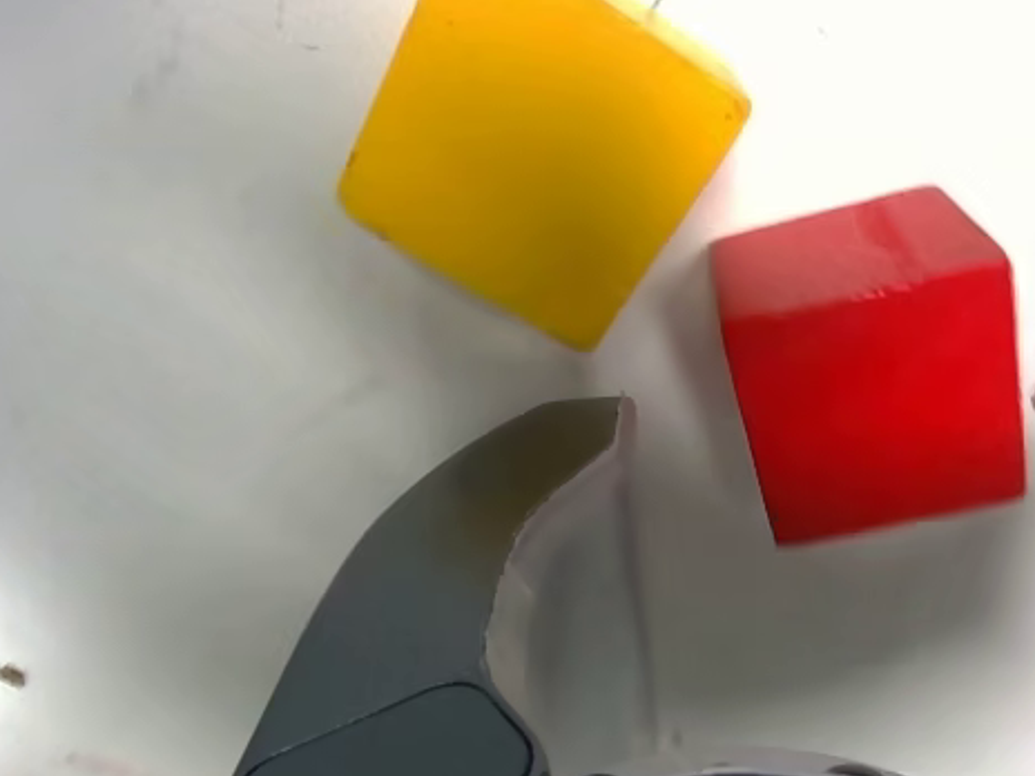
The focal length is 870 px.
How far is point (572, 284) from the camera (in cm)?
11.9
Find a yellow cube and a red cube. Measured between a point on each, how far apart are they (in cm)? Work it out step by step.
Yellow cube: pixel (543, 143), depth ~ 10.8 cm
Red cube: pixel (871, 364), depth ~ 12.0 cm
Difference in the image plane ~ 5.1 cm
Depth difference = 12.0 - 10.8 = 1.2 cm
Distance = sqrt(difference in the image plane**2 + depth difference**2) = sqrt(5.1**2 + 1.2**2) = 5.2 cm
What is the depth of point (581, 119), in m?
0.107
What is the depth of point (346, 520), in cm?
18.9
